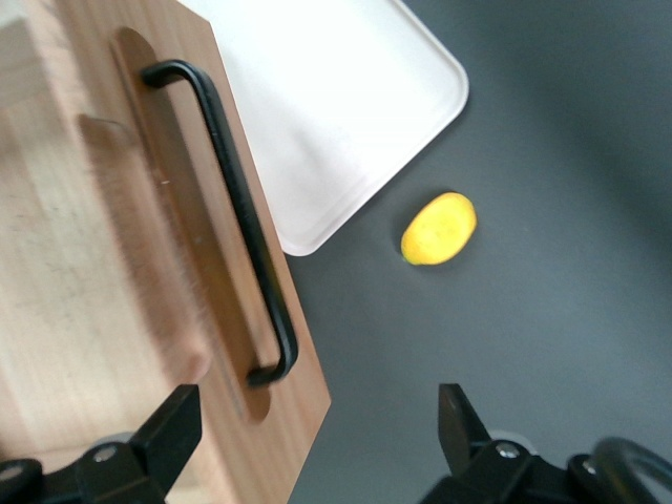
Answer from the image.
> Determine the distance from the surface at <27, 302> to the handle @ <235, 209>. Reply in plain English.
I'd say 19.1 cm.
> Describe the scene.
A wooden drawer or cabinet piece with a black handle sits on the left, beside a white tray with rounded corners. A yellow, lemon-like object lies on the grey surface to the right. Black gripper parts show along the bottom edge.
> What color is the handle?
Black
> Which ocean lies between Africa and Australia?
The Indian Ocean lies between Africa and Australia.
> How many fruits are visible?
Just one
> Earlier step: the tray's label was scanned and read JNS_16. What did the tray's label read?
JNS_16
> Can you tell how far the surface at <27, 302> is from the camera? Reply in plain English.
The surface at <27, 302> sits about 27.3 cm away.
